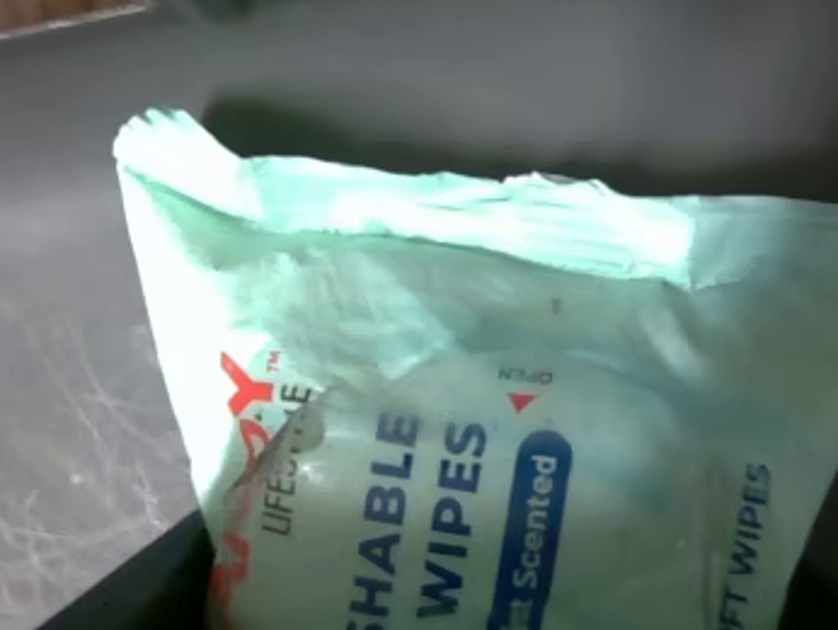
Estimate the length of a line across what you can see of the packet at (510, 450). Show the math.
True span ≈ 6.1 cm
Opposite edges: (173, 403), (824, 494)
Span in pixels = √((824 - 173)² + (494 - 403)²) = 657 px
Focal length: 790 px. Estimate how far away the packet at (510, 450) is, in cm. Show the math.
Depth = focal length · true span / span in pixels = 790 · 6.1 / 657 = 7.3 cm
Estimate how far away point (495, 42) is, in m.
0.10
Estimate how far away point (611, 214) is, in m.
0.08
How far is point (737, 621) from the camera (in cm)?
6.4
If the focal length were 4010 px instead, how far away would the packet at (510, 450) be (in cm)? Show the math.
Depth = focal length · true span / span in pixels = 4010 · 6.1 / 657 = 37.2 cm
